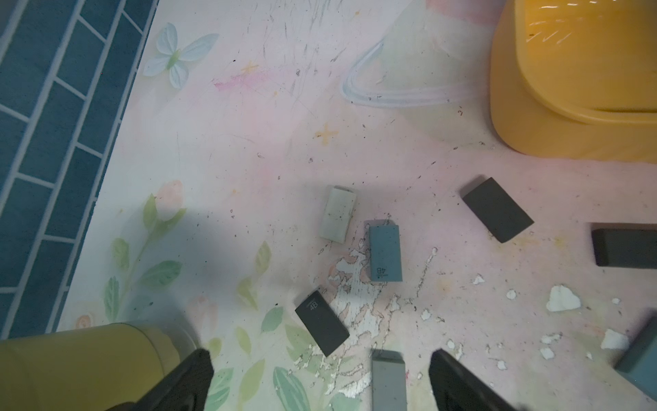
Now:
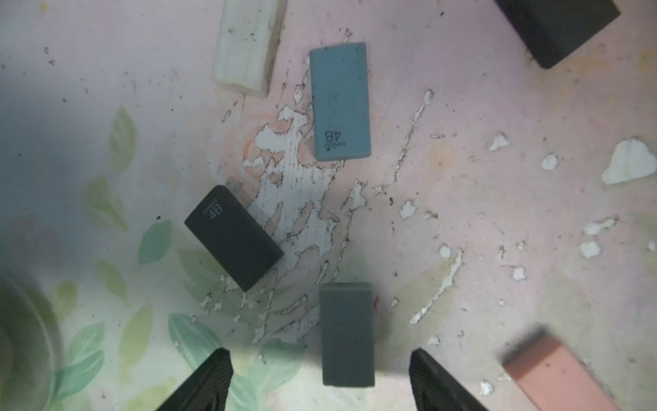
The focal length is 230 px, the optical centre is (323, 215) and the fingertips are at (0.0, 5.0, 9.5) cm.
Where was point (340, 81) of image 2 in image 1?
[385, 242]
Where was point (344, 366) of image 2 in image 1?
out of view
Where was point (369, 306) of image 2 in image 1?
[403, 376]
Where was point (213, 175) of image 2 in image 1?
[310, 283]
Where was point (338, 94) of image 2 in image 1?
[384, 249]
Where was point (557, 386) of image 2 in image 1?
out of view
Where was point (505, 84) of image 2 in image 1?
[478, 248]
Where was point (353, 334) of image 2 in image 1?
[393, 393]
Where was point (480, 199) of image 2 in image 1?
[470, 312]
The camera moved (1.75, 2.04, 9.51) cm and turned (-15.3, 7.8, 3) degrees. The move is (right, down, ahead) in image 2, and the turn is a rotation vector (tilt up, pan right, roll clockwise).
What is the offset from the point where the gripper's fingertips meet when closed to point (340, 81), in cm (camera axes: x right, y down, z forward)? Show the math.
Same point in image 1: (385, 242)
Lens distortion: small, but non-square pixels can throw off triangulation
Depth by eye: about 9.8 cm
Right of the camera: about 0.8 cm
Down from the camera: about -5.4 cm
From the fingertips = (right, down, depth) - fingertips = (0.8, -5.4, 9.8) - (0.0, 5.0, 9.5) = (0.8, -10.4, 0.3) cm
Between the fingers? no
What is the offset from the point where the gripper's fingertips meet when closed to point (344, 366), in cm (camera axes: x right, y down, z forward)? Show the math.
Same point in image 1: out of view, so can't triangulate
Depth by eye: about 10.5 cm
Right of the camera: about 1.0 cm
Down from the camera: about 6.4 cm
From the fingertips = (right, down, depth) - fingertips = (1.0, 6.4, 10.5) - (0.0, 5.0, 9.5) = (1.0, 1.4, 1.0) cm
Between the fingers? maybe
